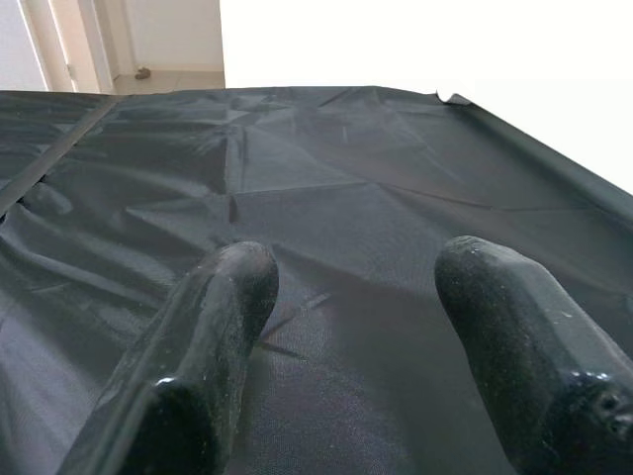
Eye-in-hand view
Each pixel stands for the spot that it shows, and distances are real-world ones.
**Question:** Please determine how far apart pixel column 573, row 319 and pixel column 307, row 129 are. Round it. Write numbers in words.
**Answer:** fourteen inches

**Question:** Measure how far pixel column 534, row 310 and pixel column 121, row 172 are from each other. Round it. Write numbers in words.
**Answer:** eleven inches

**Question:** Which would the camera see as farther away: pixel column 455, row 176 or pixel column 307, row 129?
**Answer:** pixel column 307, row 129

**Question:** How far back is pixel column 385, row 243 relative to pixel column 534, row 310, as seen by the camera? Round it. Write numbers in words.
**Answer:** six inches

